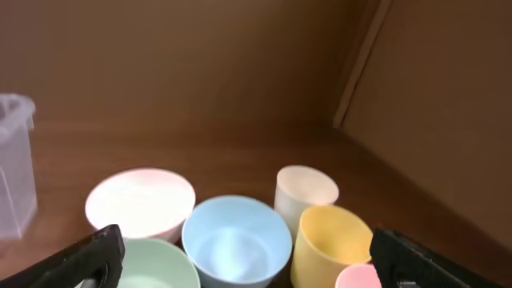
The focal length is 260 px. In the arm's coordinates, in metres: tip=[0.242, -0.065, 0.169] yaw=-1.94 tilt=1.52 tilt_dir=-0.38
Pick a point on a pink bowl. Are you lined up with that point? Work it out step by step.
Pink bowl: pixel (358, 276)
Where the gripper would land if it went straight down: below the picture
Gap right in the picture ≈ 0.111 m
Gap up in the picture ≈ 0.076 m
Picture right, in the arm's axes = (cos(yaw), sin(yaw)) = (cos(-1.94), sin(-1.94)) = (-0.361, -0.933)
Picture up, in the arm's axes = (-sin(yaw), cos(yaw)) = (0.933, -0.361)
Move = gap right × picture right + gap up × picture up = 0.111 × (-0.361, -0.933) + 0.076 × (0.933, -0.361) = (0.031, -0.131) m
New position = tip + move = (0.242, -0.065) + (0.031, -0.131) = (0.273, -0.196) m
Length of the move = √(0.031² + (-0.131)²) = 0.135 m
Lined up (within 0.02 m)? 0.135 ≥ 0.02, so no
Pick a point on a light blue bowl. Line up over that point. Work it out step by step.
Light blue bowl: pixel (235, 236)
Where the gripper would land if it went straight down: below the picture
Gap right in the picture ≈ 0.008 m
Gap up in the picture ≈ 0.173 m
Picture right, in the arm's axes = (cos(yaw), sin(yaw)) = (cos(-1.94), sin(-1.94)) = (-0.361, -0.933)
Picture up, in the arm's axes = (-sin(yaw), cos(yaw)) = (0.933, -0.361)
Move = gap right × picture right + gap up × picture up = 0.008 × (-0.361, -0.933) + 0.173 × (0.933, -0.361) = (0.159, -0.070) m
New position = tip + move = (0.242, -0.065) + (0.159, -0.070) = (0.401, -0.135) m
Length of the move = √(0.159² + (-0.070)²) = 0.174 m
Lined up already (within 0.02 m)? 0.174 ≥ 0.02, so no
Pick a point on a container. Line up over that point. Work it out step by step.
Container: pixel (18, 199)
Where the gripper would land if it went straight down: below the picture
Gap right in the picture ≈ -0.232 m
Gap up in the picture ≈ 0.148 m
Picture right, in the arm's axes = (cos(yaw), sin(yaw)) = (cos(-1.94), sin(-1.94)) = (-0.361, -0.933)
Picture up, in the arm's axes = (-sin(yaw), cos(yaw)) = (0.933, -0.361)
Move = gap right × picture right + gap up × picture up = -0.232 × (-0.361, -0.933) + 0.148 × (0.933, -0.361) = (0.222, 0.163) m
New position = tip + move = (0.242, -0.065) + (0.222, 0.163) = (0.464, 0.098) m
Length of the move = √(0.222² + 0.163²) = 0.275 m
Lined up already (within 0.02 m)? 0.275 ≥ 0.02, so no
